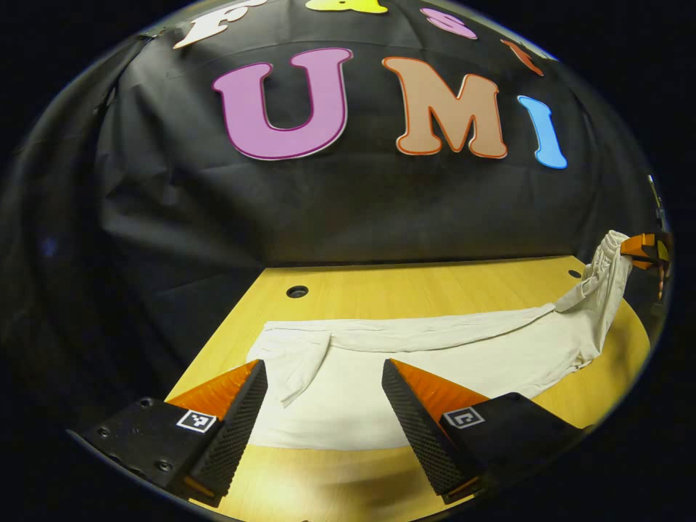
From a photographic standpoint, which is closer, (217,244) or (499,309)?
(499,309)

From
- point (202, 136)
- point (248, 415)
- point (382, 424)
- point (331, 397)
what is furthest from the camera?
point (202, 136)

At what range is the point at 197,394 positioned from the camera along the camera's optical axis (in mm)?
79

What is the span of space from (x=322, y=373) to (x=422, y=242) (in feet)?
1.447

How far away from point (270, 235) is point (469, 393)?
0.573 m

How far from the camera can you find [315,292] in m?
0.544

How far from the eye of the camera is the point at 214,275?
1.963ft

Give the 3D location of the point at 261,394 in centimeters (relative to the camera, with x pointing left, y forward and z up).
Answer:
(5.0, 11.2, -9.2)

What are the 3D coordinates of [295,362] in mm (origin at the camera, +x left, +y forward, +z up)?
(80, 327, -183)

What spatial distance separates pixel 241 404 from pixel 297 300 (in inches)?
17.27

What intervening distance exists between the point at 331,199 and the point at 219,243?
0.328m

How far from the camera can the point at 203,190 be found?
1.528 ft

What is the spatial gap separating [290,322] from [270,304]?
0.103 m

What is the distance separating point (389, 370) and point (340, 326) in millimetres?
289

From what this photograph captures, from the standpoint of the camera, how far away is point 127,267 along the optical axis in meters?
0.416

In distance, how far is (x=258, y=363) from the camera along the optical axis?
4.99 inches

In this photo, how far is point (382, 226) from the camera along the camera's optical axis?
0.563m

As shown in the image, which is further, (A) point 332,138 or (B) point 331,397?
(A) point 332,138

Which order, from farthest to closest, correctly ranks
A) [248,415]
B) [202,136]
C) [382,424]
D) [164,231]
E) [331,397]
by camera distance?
1. [164,231]
2. [202,136]
3. [331,397]
4. [382,424]
5. [248,415]

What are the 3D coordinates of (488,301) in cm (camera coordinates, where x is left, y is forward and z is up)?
(-31.4, 44.2, -10.0)

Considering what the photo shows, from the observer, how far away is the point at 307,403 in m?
0.256

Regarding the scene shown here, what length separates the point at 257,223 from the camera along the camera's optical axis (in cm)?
54.6

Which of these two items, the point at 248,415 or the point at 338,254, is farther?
the point at 338,254
